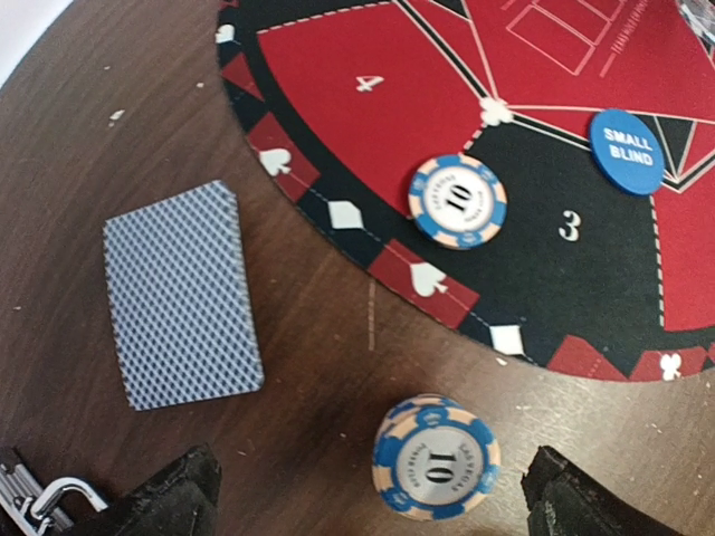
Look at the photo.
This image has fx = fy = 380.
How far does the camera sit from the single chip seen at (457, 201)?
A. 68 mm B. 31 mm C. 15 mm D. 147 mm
D

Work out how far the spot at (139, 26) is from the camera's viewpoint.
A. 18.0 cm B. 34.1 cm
A

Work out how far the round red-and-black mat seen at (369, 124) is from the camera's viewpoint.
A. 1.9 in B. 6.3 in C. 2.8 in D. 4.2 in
B

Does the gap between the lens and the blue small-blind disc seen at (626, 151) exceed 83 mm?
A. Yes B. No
A

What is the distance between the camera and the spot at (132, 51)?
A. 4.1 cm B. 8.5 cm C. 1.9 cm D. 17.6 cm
D

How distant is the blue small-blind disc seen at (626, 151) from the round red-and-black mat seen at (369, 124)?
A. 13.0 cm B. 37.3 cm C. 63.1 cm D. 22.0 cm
A

